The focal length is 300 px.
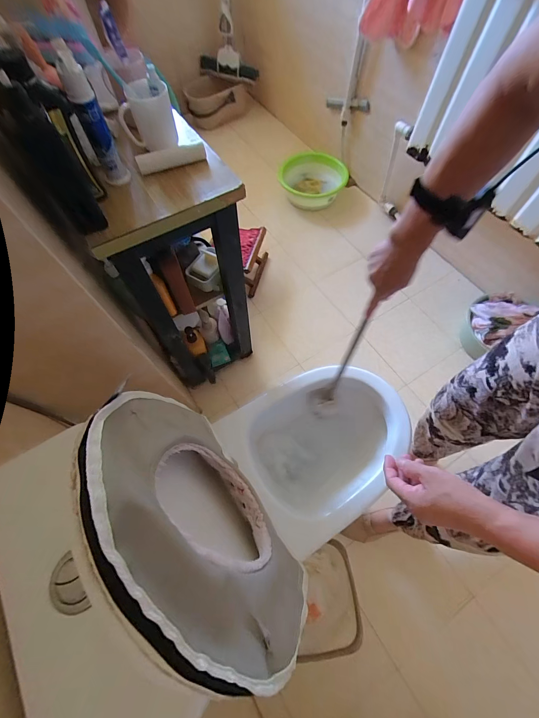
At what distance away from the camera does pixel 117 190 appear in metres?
0.555

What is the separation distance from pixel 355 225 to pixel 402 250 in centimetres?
117.4

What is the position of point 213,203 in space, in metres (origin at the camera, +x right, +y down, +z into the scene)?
(-0.103, -0.287, 0.548)

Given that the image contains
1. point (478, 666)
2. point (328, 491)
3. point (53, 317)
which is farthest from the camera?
point (478, 666)

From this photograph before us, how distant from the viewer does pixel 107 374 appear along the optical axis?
0.763 meters

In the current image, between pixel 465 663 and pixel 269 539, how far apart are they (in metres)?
0.906

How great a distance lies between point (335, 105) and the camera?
1.410m

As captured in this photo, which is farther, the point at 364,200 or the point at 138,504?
the point at 364,200

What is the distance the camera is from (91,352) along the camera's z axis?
72.6 centimetres

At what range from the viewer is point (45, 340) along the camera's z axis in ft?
2.162

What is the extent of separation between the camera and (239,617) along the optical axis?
265 mm

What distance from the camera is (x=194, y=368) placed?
105.3 cm

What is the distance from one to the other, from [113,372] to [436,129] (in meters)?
1.317

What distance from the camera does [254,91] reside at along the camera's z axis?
5.474 ft

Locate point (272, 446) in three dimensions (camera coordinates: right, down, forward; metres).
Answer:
(0.007, 0.234, 0.788)

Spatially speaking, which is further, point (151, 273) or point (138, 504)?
point (151, 273)

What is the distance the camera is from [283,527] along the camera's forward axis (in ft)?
1.953

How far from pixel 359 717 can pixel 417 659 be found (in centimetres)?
21.6

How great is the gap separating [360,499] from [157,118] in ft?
2.780

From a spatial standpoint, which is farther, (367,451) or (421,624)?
(421,624)

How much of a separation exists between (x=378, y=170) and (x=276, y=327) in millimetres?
999

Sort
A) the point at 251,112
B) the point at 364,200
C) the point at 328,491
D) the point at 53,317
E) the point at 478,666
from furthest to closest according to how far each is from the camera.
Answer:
1. the point at 251,112
2. the point at 364,200
3. the point at 478,666
4. the point at 328,491
5. the point at 53,317

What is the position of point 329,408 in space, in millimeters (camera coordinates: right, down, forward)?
(155, 130, 768)
